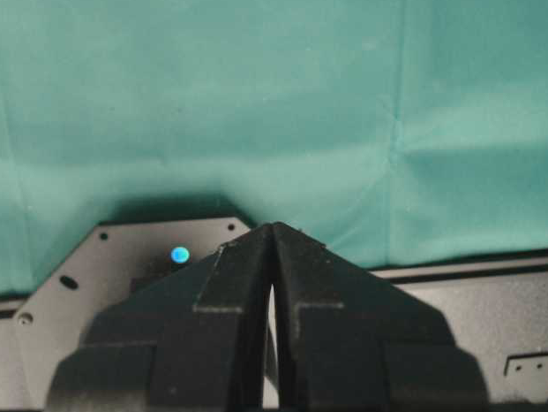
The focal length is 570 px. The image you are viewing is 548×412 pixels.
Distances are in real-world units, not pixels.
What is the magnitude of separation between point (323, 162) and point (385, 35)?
8.4 centimetres

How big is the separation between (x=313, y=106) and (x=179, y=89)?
0.263ft

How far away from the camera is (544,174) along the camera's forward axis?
39.5 cm

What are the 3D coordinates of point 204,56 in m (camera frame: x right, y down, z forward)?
(-0.039, -0.084, 0.325)

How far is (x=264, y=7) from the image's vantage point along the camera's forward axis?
0.320 meters

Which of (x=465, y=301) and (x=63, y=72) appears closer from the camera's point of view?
(x=63, y=72)

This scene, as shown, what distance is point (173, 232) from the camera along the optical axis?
35.4 centimetres

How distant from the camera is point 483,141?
1.236 ft

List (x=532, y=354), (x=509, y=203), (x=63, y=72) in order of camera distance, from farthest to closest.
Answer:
(x=532, y=354) → (x=509, y=203) → (x=63, y=72)

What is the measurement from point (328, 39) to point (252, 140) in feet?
0.241

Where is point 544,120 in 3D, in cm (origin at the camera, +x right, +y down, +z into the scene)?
(17.7, -5.6, 37.8)

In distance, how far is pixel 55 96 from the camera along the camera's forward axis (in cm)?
32.2

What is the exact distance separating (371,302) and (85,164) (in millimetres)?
278

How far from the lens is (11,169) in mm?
334

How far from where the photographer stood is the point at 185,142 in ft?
1.130

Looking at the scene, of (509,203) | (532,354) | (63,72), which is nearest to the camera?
(63,72)

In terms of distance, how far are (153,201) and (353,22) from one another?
0.525ft

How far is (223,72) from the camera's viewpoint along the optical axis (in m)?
0.331

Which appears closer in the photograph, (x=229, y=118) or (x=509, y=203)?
(x=229, y=118)

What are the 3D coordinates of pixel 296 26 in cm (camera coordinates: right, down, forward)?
(1.3, -10.1, 32.7)

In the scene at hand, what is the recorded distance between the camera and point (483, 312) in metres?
0.438

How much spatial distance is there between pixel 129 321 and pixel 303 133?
0.898 ft

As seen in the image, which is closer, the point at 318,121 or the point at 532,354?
the point at 318,121
